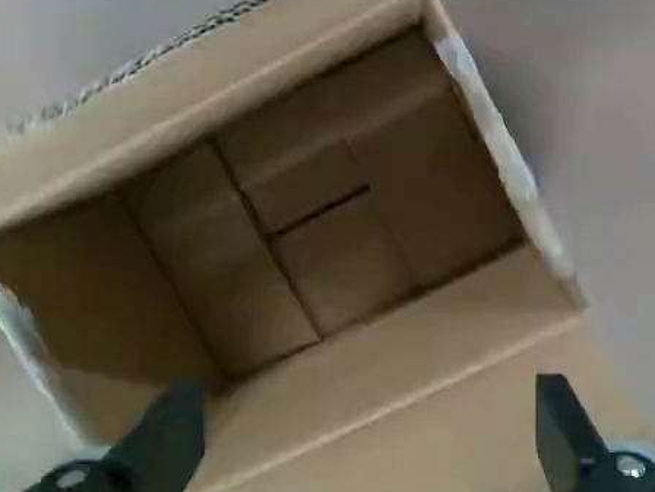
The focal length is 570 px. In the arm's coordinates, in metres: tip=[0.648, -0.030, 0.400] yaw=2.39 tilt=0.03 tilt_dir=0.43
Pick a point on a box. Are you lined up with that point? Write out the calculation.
Box: at (288, 213)
Spot straight below the gripper: (402, 177)
Gap right in the image ≈ -0.111 m
Gap up in the image ≈ -0.035 m
Image right, in the arm's axes = (cos(yaw), sin(yaw)) = (cos(2.39), sin(2.39)) = (-0.731, 0.683)
Image up, in the arm's axes = (-sin(yaw), cos(yaw)) = (-0.683, -0.731)
Move = gap right · image right + gap up · image up = -0.111 · (-0.731, 0.683) + (-0.035) · (-0.683, -0.731) = (0.105, -0.050) m
New position = tip + move = (0.648, -0.030) + (0.105, -0.050) = (0.753, -0.080) m
Length of the move = √(0.105² + (-0.050)²) = 0.116 m
Lined up (within 0.02 m)? 0.116 ≥ 0.02, so no
